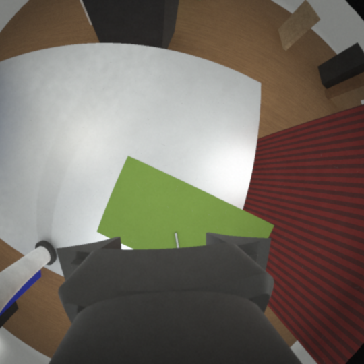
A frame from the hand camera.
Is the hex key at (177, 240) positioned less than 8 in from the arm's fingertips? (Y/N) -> N
